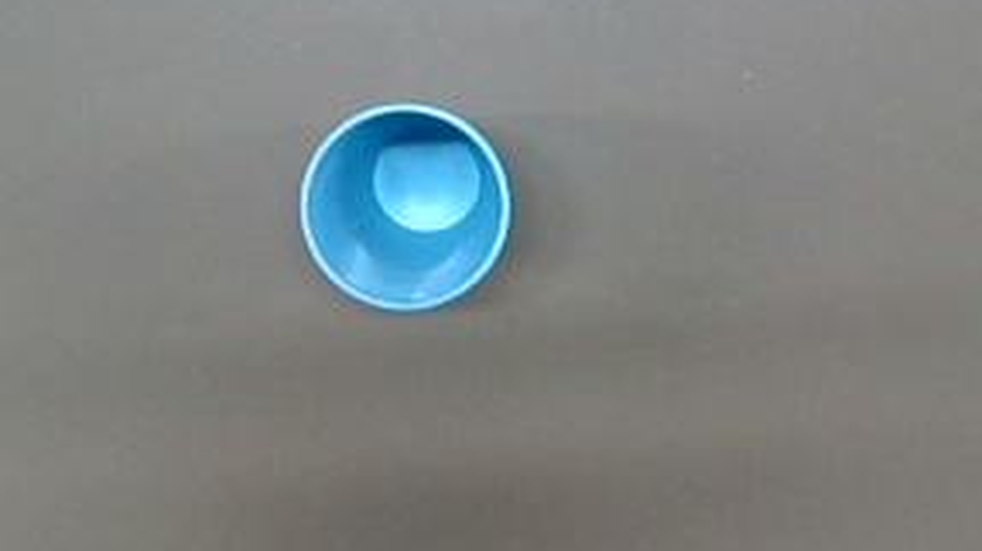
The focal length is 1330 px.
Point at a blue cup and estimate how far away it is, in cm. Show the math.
Location: (405, 186)
Opposite edges: (302, 207), (511, 207)
Span in pixels = 511 - 302 = 209 px
Physical span ≈ 8.7 cm
Depth = focal length * physical span / span in pixels = 1330 * 8.7 / 209 = 55.4 cm
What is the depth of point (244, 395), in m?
0.619
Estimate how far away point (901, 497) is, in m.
0.637
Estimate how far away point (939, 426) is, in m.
0.630
